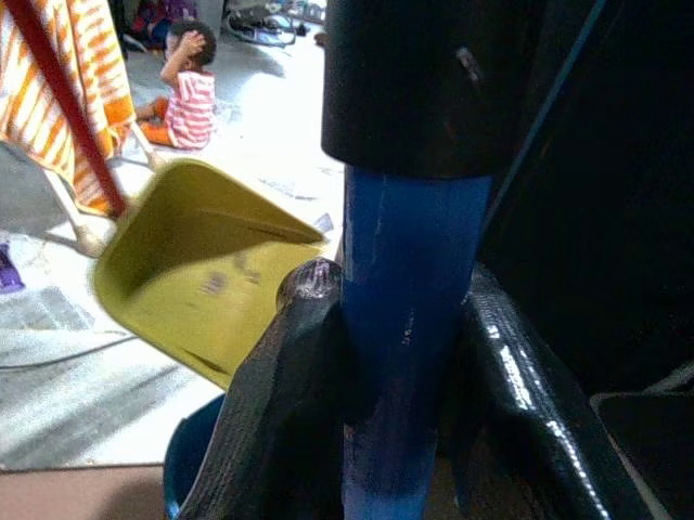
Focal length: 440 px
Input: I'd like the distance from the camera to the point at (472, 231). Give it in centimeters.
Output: Roughly 6.2 centimetres.
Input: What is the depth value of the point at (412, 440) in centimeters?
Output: Roughly 8.2 centimetres.
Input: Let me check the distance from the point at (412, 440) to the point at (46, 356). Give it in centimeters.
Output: Roughly 107.6 centimetres.
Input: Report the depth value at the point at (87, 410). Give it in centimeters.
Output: Roughly 85.7 centimetres.
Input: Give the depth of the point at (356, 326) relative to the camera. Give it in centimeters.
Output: Roughly 6.9 centimetres.
